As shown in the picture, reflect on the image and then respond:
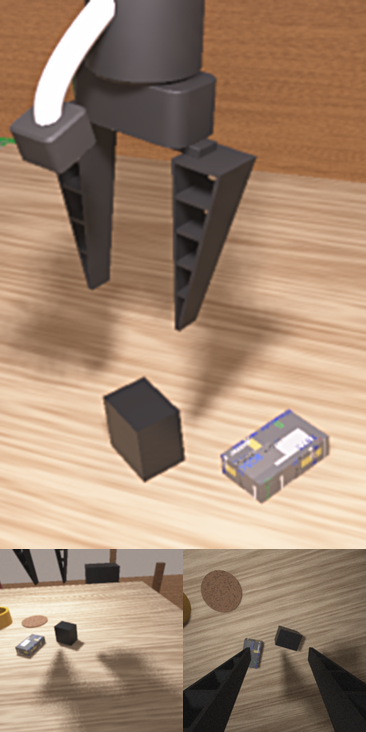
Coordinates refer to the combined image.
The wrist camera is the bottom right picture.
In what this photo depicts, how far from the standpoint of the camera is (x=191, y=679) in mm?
335

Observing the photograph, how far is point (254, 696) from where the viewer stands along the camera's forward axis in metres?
0.358

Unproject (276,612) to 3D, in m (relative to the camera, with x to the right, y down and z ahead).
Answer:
(0.005, -0.072, 0.290)

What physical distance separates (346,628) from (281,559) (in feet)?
0.783

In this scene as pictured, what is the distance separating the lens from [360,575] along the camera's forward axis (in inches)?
10.71

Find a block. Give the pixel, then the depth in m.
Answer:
(287, 638), 0.256 m

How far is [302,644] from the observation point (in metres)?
0.316

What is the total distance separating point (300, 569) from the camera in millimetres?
265

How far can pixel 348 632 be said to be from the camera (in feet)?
1.018

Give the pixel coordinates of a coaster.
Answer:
(221, 591)

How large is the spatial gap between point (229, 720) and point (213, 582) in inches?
15.79

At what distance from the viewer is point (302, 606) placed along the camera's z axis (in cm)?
28.8

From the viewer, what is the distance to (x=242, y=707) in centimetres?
36.7

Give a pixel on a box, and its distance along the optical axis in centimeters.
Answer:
(254, 651), 29.5 centimeters

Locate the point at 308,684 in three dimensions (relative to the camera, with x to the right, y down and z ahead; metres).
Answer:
(0.105, 0.133, 0.352)
